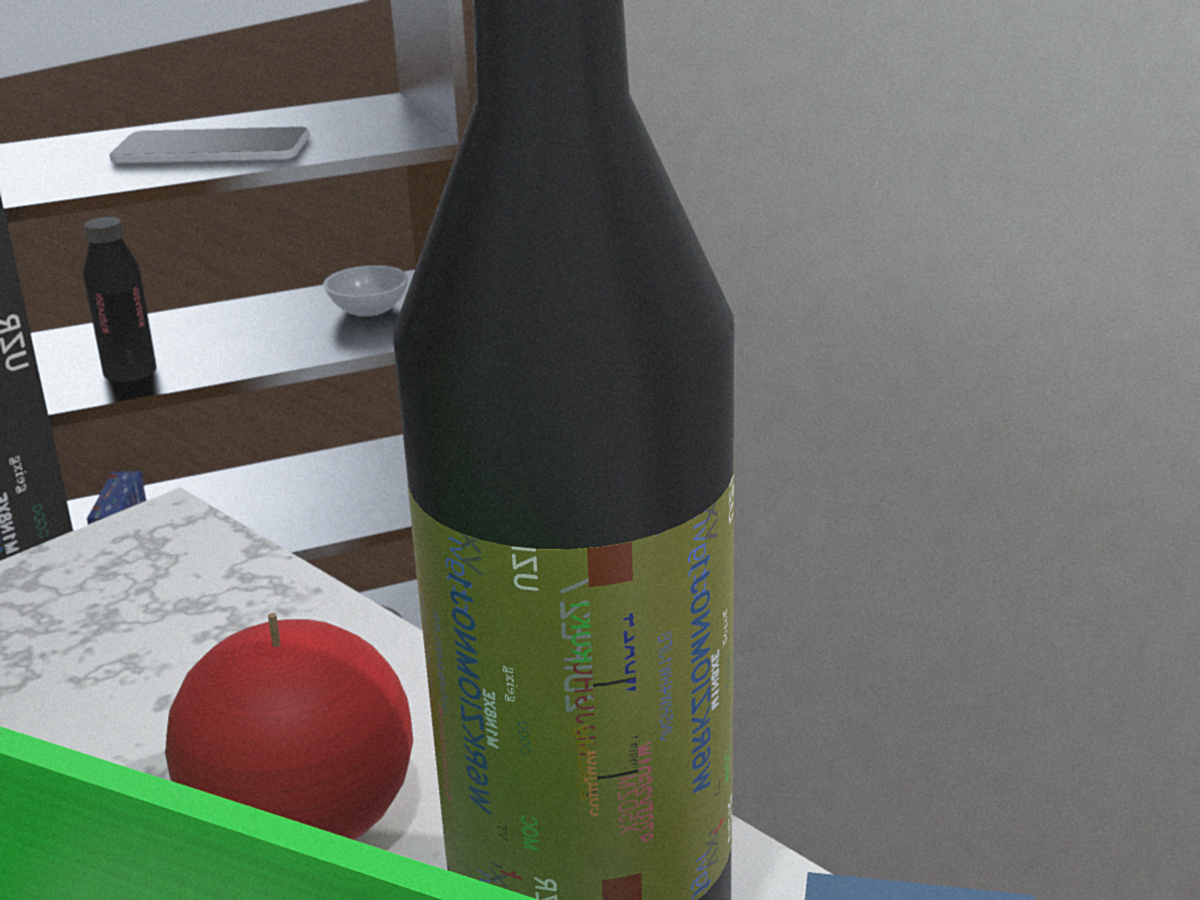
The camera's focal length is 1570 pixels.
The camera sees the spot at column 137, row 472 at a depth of 1.48 metres.
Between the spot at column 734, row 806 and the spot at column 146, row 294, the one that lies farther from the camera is the spot at column 146, row 294.
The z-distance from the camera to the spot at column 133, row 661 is 0.57 metres.
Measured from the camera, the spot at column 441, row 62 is 1.36 metres away.
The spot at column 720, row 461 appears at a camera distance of 0.35 metres.
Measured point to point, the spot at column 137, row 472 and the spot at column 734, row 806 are 0.81 metres apart.
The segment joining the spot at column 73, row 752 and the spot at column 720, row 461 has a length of 0.15 metres.
